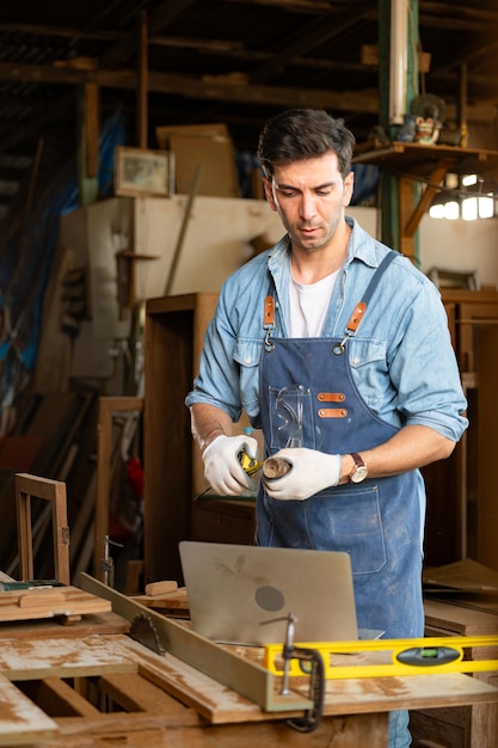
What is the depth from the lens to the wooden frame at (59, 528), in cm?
311.5
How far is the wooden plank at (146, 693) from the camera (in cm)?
204.5
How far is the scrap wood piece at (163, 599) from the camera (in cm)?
276.6
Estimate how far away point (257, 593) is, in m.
2.143
